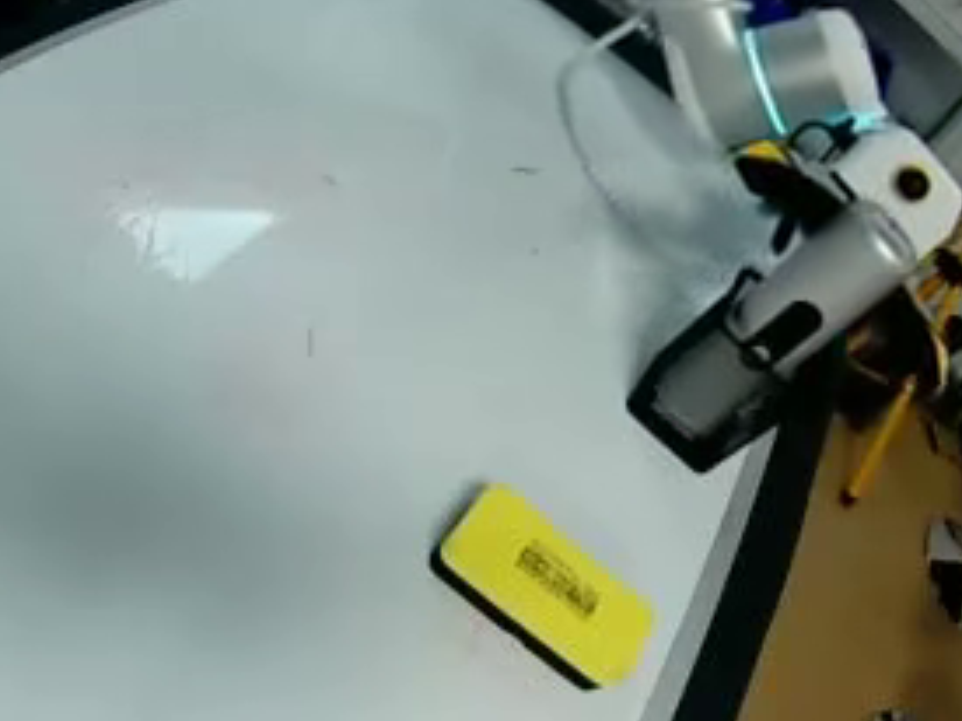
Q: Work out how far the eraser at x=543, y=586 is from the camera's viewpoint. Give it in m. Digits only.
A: 0.348
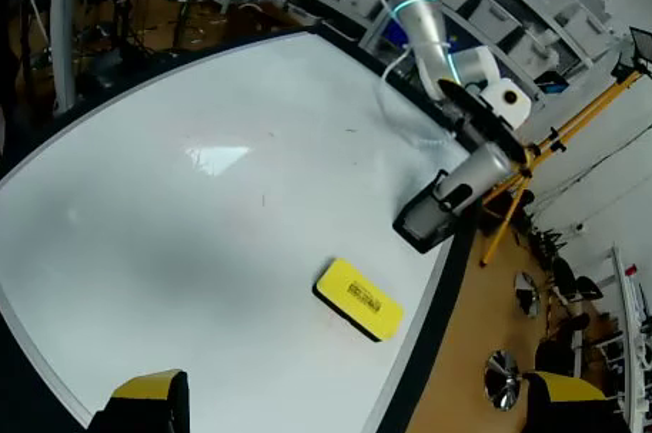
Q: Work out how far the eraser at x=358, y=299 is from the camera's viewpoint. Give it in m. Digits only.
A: 0.348
